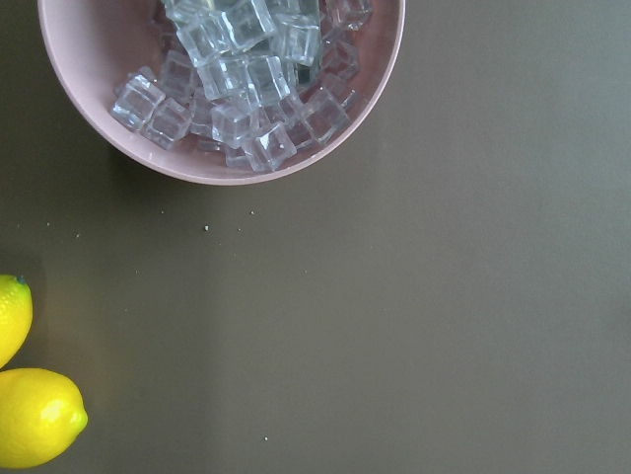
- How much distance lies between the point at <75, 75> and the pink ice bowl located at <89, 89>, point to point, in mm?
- approx. 10 millimetres
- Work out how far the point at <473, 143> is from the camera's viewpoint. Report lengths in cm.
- approx. 35.5 centimetres
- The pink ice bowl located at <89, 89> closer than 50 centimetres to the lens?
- yes
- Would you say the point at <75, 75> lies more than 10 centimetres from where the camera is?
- yes
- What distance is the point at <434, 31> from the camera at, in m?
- approx. 0.346 metres
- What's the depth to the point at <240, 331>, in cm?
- approx. 36.2 centimetres
